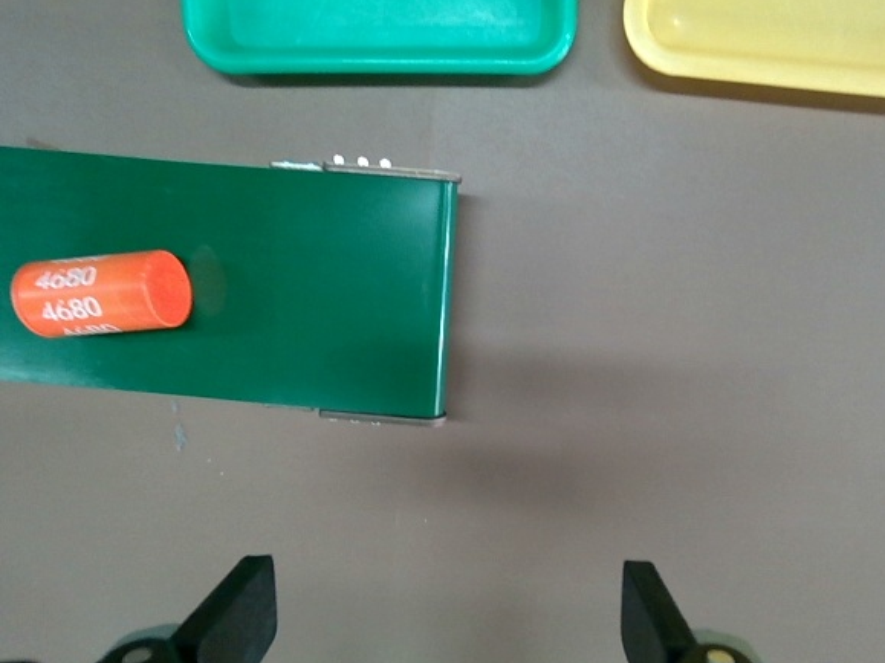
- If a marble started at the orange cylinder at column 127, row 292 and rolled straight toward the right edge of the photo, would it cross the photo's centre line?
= yes
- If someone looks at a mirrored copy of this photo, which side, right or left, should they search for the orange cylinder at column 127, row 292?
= right
